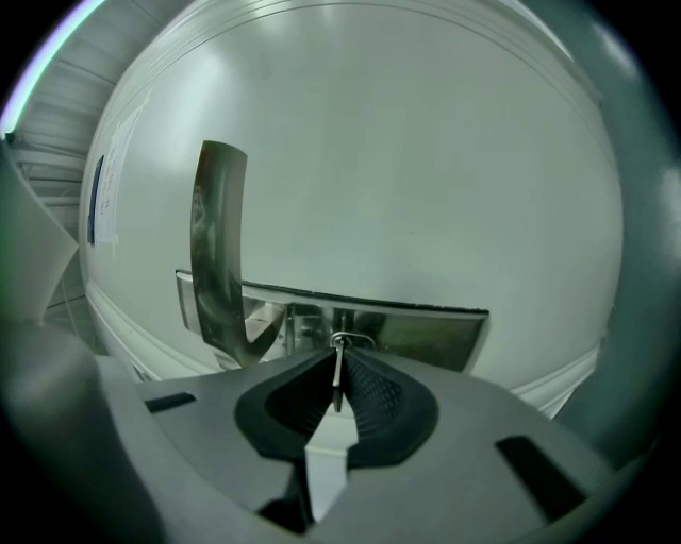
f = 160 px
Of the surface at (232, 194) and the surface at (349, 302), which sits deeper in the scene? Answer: I'd go with the surface at (349, 302).
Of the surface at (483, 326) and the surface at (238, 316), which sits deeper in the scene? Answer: I'd go with the surface at (483, 326).
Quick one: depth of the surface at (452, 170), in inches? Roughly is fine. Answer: Close to 4 inches.
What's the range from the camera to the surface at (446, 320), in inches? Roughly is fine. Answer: Roughly 4 inches.
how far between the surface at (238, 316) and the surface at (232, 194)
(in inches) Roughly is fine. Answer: ~3 inches
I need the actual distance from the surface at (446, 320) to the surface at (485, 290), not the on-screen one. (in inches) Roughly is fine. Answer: They're about 2 inches apart.
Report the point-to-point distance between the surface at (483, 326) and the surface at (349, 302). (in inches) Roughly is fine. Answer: Close to 5 inches.
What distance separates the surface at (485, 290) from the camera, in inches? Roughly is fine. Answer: About 4 inches from the camera.
